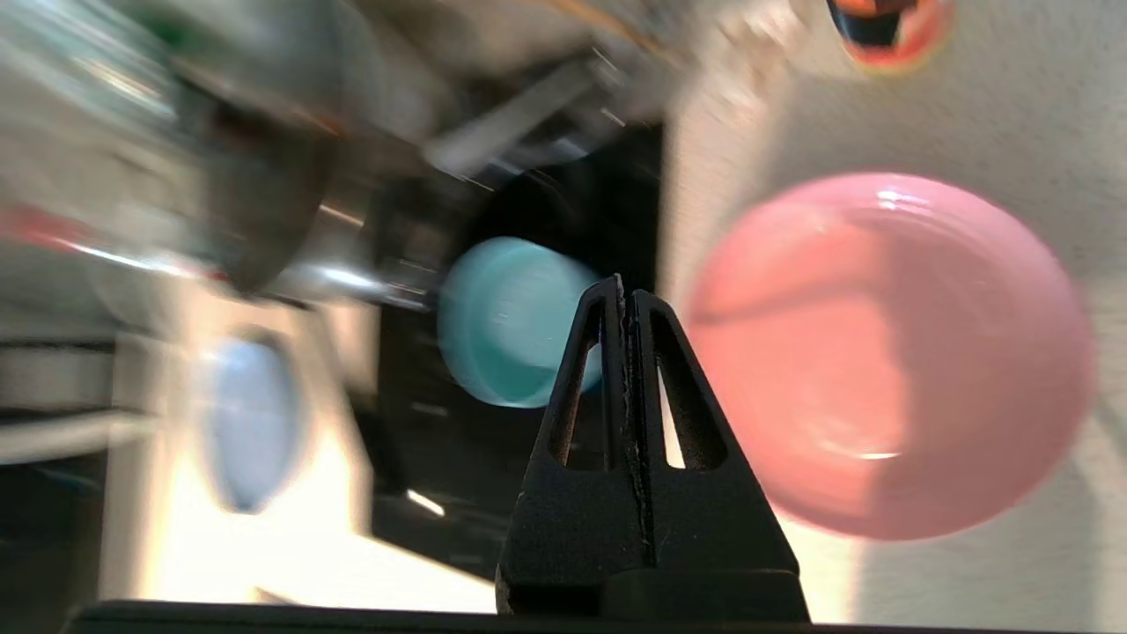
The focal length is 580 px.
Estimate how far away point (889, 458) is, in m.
0.311
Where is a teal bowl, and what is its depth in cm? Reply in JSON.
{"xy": [514, 287], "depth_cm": 42.4}
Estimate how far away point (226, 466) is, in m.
0.627
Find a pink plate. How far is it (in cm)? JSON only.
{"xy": [890, 335], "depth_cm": 31.4}
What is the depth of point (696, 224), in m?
0.369
